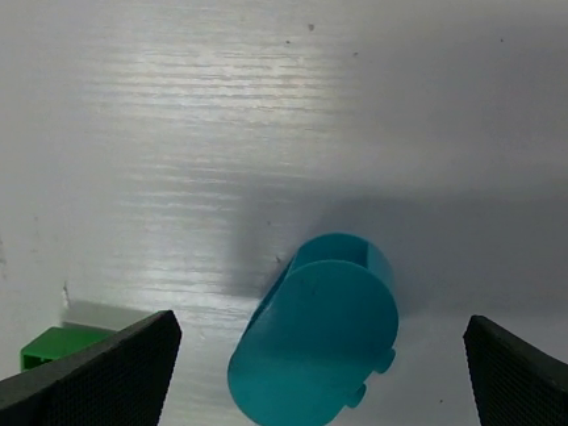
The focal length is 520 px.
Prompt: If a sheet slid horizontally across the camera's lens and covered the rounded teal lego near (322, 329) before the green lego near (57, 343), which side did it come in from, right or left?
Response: right

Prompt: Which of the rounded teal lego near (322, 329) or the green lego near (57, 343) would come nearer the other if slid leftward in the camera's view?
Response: the rounded teal lego

